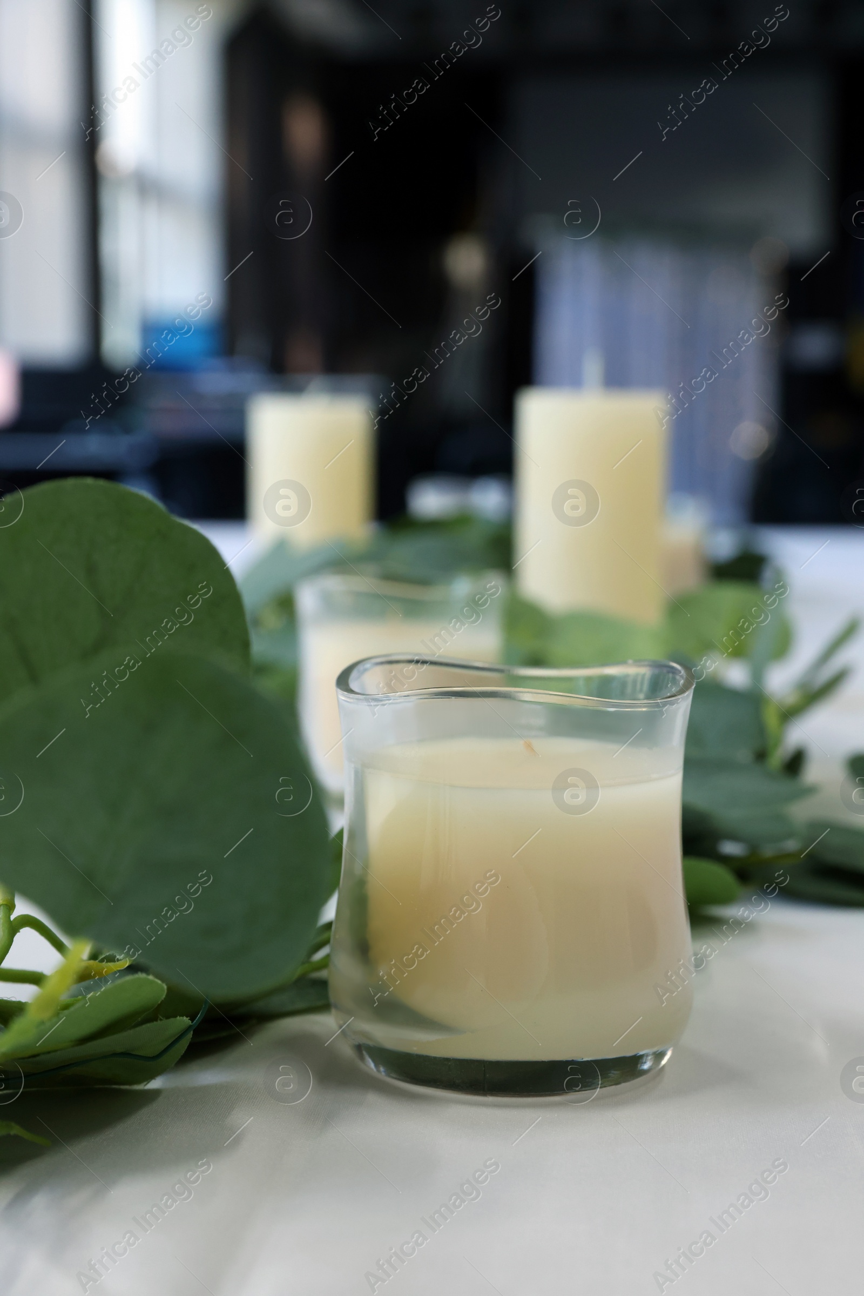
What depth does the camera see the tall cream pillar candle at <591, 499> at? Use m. 0.893 metres.
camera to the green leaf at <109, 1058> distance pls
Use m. 0.399 metres.
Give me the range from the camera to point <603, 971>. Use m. 0.423 metres.
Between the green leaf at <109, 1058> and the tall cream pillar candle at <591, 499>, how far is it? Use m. 0.534 metres.
